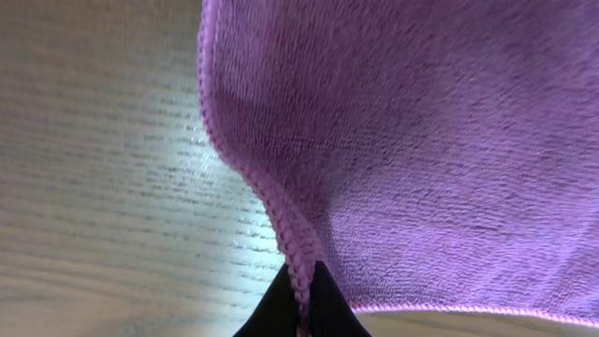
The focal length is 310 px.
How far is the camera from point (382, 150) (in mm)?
95

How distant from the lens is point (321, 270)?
0.273 ft

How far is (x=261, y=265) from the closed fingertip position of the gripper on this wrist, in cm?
3.4

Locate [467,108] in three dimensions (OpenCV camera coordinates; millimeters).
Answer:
(50, -18, 91)

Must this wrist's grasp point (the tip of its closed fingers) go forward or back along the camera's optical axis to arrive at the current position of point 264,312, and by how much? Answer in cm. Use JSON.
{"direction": "back", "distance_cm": 3.3}

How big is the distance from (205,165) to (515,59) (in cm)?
10.1

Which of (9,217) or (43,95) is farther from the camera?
(9,217)

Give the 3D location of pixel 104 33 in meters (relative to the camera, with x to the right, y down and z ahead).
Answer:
(-0.057, -0.039, 0.087)

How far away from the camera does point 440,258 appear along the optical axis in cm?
10.8

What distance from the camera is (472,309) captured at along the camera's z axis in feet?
0.40

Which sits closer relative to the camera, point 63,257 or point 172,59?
point 172,59

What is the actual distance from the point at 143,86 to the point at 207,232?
0.06 meters

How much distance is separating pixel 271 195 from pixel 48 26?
80 millimetres

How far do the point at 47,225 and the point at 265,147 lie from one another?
9.7 cm

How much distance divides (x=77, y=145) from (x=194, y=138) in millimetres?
41

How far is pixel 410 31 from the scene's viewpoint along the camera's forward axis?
0.276 ft

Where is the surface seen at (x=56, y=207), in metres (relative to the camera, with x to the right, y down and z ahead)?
(-0.093, 0.014, 0.114)

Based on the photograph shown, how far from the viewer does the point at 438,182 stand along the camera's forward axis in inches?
3.87

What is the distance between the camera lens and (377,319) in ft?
0.45

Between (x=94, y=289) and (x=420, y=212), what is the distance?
0.14 metres

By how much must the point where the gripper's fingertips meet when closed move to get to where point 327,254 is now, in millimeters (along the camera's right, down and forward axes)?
(9, -4, 9)

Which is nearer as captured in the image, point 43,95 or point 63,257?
point 43,95

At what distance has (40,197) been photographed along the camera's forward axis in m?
0.11

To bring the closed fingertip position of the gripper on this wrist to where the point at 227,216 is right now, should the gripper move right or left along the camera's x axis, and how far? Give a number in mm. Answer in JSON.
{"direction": "left", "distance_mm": 27}

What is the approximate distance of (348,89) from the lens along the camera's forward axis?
0.09 m
